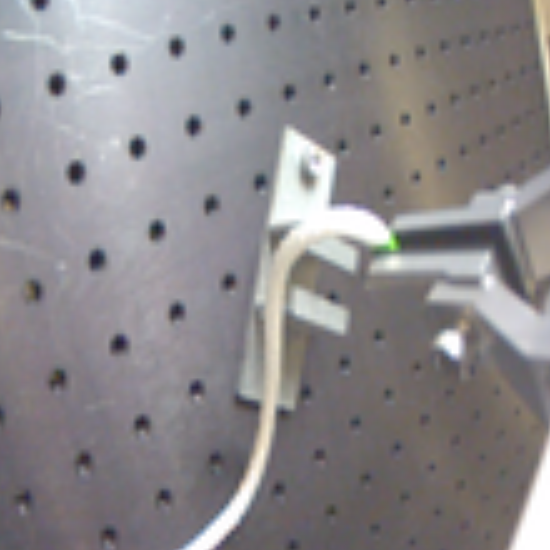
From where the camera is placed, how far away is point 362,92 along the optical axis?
25.0cm

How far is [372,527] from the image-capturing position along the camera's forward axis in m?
0.27

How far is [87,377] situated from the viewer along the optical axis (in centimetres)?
17.5

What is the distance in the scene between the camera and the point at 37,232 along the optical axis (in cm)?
16.4

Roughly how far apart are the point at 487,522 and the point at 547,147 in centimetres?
22.1

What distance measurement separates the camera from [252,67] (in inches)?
8.38

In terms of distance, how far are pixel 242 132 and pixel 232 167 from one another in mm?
12

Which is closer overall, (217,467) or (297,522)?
(217,467)

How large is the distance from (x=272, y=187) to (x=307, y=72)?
45 mm

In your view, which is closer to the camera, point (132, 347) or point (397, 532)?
point (132, 347)

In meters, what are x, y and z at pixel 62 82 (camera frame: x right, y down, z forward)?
(-0.075, -0.051, 0.170)

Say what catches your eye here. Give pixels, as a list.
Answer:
- cable (277, 282)

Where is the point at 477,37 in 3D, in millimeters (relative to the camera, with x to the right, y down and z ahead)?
(133, -117, 314)

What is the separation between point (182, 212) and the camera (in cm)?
19.6

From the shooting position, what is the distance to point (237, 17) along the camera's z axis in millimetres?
208

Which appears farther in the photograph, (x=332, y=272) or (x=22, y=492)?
(x=332, y=272)

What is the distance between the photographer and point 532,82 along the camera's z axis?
36.0 cm

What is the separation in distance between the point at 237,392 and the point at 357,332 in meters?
0.07
